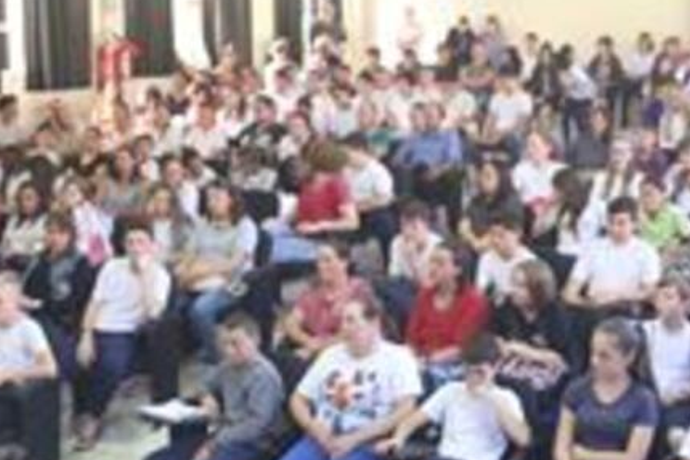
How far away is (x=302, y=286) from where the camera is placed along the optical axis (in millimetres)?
7120

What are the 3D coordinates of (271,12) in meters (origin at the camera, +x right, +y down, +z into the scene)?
(-0.89, -2.69, 15.07)

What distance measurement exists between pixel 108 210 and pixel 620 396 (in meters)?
4.53

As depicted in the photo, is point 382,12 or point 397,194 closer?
point 397,194

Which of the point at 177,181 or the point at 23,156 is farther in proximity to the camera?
the point at 23,156

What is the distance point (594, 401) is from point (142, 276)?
2.79 m

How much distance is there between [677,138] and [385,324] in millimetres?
4518

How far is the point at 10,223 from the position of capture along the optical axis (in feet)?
25.4

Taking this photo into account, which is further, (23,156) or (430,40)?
(430,40)

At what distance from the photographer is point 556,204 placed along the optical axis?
7.21 metres

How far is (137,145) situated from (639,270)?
4.14 meters

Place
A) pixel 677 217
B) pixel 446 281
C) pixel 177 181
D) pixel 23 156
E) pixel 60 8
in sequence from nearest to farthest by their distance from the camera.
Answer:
pixel 446 281, pixel 677 217, pixel 177 181, pixel 23 156, pixel 60 8

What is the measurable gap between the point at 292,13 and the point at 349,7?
168 cm

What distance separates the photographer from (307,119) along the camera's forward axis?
1005 cm

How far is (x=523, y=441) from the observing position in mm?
4327

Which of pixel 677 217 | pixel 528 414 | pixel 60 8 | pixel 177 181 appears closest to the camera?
pixel 528 414

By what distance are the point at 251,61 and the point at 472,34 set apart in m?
2.89

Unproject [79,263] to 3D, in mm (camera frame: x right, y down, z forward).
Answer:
(-1432, 176, 6853)

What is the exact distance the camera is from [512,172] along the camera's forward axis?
8.09 metres

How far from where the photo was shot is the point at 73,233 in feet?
22.8

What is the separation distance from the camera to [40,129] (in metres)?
10.4

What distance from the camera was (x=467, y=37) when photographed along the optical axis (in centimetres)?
1530

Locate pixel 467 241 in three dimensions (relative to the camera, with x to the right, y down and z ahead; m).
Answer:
(0.68, 0.06, 6.72)
